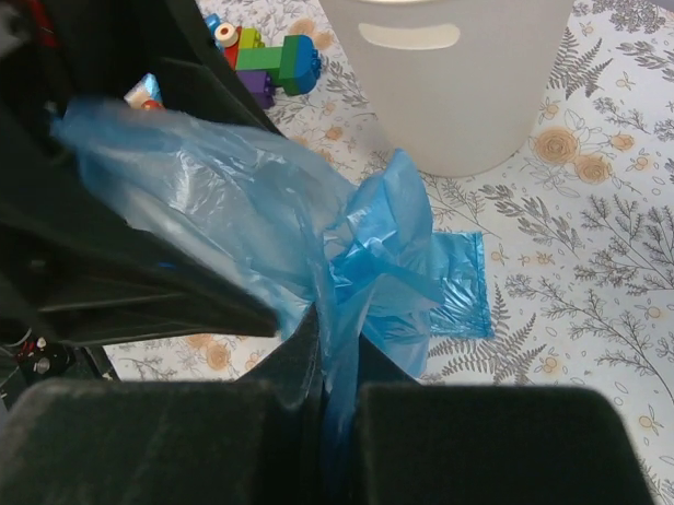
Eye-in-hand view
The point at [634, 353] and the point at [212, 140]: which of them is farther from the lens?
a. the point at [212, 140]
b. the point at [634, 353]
b
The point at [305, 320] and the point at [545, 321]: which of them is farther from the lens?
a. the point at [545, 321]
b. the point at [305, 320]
a
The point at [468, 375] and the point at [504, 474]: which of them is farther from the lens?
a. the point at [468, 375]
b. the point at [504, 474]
a
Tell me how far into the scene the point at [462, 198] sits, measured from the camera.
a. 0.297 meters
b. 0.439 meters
b
